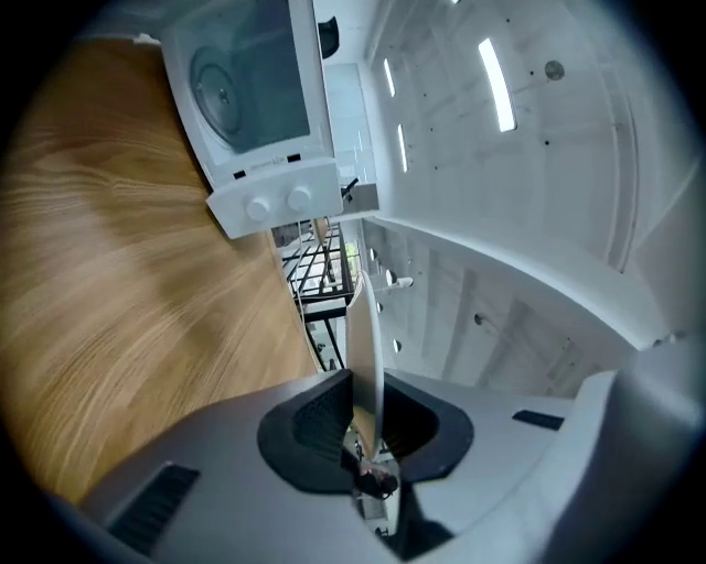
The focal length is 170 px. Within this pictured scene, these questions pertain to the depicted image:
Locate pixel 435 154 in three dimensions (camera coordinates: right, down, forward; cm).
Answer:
(202.4, -333.9, 335.5)

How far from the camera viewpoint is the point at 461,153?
99.71 inches

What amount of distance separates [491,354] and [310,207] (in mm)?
4228

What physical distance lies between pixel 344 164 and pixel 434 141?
2.50 meters

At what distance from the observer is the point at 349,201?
191.55 inches

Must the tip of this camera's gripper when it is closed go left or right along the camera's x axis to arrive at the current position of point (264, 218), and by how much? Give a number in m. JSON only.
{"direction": "left", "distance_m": 0.167}

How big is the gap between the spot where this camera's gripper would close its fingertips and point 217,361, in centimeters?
27.5

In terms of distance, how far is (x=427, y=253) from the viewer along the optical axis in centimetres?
503.8

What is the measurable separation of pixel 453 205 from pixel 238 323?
435.8cm

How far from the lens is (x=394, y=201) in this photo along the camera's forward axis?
16.688 feet

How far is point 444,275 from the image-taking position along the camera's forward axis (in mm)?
4443

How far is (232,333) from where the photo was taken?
0.28m

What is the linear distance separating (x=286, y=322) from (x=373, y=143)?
5.59m

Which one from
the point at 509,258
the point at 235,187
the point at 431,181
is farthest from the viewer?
the point at 431,181

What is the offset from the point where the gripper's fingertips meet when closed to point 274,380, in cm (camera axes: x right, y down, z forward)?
(-22.2, 19.7, 27.3)

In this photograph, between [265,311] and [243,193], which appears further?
[265,311]

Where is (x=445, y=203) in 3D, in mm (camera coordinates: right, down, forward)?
(2223, -2058, 3604)

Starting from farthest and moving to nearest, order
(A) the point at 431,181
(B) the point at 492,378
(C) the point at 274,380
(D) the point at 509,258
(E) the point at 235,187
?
(A) the point at 431,181 > (B) the point at 492,378 > (D) the point at 509,258 > (C) the point at 274,380 > (E) the point at 235,187

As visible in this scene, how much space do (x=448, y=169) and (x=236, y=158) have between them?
14.721 feet

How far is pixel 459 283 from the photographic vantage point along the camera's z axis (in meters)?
3.80

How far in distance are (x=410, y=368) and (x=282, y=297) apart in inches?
284.11

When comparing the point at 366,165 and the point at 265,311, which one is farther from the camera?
the point at 366,165

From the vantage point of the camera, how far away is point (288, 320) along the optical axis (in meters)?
0.57

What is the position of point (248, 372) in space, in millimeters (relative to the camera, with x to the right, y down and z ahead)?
(-225, 185, 296)

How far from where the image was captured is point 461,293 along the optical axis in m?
3.78

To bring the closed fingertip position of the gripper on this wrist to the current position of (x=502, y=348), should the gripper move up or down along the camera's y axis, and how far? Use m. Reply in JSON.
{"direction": "down", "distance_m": 1.164}

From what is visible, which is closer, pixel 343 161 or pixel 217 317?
pixel 217 317
